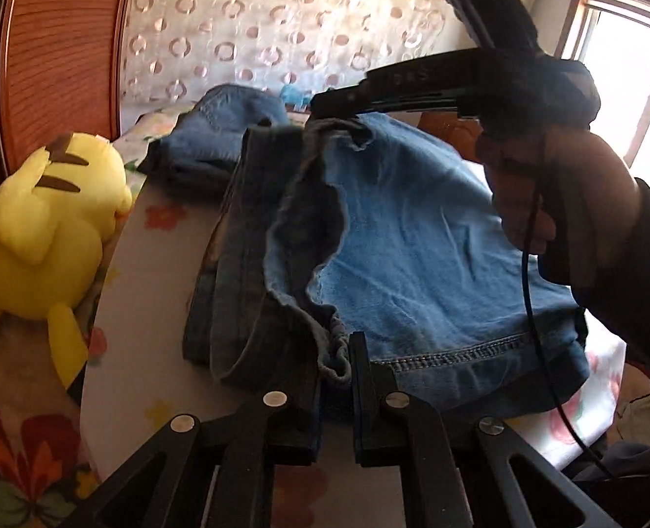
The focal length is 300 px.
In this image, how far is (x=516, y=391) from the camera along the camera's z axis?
6.35 inches

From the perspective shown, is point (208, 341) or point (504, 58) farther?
point (208, 341)

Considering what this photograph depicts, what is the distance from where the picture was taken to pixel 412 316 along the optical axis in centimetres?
16.3

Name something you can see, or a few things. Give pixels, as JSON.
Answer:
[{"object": "yellow plush toy", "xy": [49, 228]}]

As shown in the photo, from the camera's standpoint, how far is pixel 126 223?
224 mm

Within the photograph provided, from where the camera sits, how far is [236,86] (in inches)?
15.14

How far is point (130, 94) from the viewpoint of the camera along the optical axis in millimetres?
1480

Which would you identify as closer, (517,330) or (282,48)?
(517,330)

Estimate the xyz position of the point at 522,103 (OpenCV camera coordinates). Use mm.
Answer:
(91, -76, 105)

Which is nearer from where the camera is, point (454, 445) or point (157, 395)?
point (454, 445)

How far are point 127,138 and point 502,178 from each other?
1.08 metres

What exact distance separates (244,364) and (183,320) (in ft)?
0.25

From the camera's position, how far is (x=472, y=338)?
15.9cm

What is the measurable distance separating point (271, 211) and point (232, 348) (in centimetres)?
9.1

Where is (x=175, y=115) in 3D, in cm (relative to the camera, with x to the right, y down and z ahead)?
(-63.8, -62.6, 106.0)

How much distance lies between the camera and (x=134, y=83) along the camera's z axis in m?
1.44

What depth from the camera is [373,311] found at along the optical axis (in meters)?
0.16

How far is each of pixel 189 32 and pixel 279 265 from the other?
204.0cm
